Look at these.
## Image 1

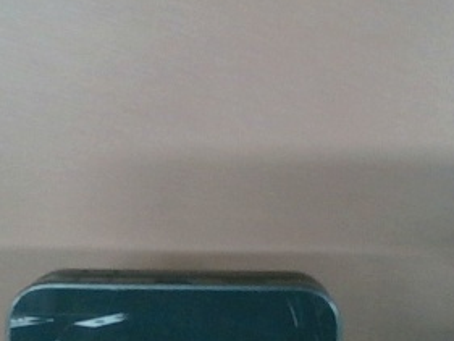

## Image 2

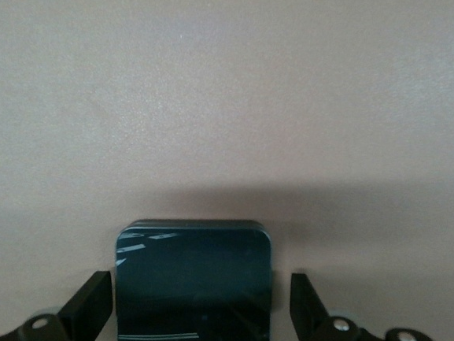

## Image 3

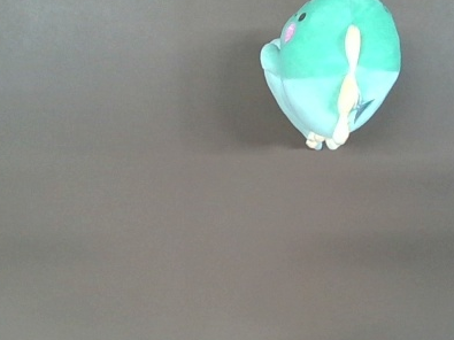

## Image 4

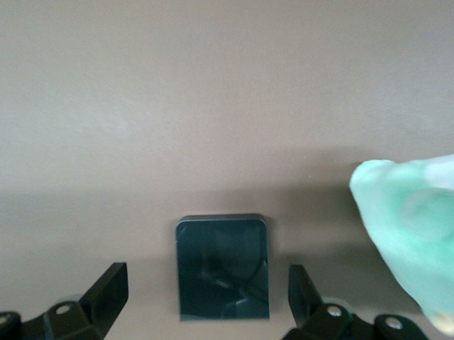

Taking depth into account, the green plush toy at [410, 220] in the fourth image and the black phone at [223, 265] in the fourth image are 13.5cm apart.
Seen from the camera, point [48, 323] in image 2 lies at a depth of 10.5cm.
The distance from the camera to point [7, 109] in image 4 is 22.6cm.
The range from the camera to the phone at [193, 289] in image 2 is 13.9cm.
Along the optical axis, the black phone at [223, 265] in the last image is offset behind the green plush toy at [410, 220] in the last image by 7.9cm.
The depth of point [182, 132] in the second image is 15.1cm.
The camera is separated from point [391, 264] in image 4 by 18.7cm.
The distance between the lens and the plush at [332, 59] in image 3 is 35.3cm.
